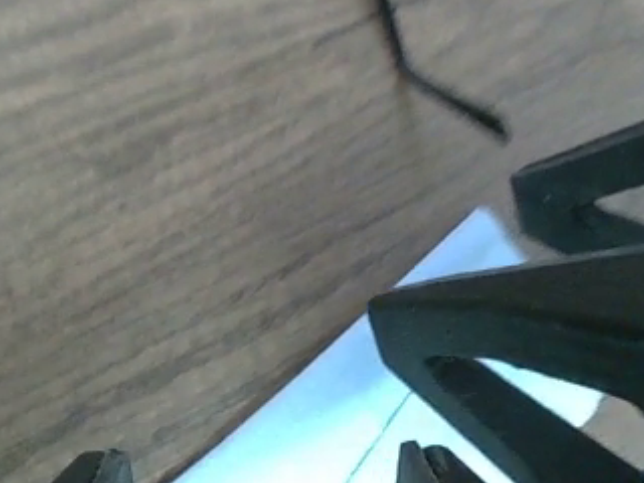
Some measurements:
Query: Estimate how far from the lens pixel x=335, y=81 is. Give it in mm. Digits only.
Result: 226
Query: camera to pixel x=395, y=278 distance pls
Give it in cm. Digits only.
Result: 21.5
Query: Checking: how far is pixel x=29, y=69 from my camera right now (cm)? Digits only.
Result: 20.4
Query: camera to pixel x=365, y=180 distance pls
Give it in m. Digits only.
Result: 0.220
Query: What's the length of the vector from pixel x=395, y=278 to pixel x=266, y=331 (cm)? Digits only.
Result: 3.8
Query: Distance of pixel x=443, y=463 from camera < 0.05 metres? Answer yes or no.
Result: No
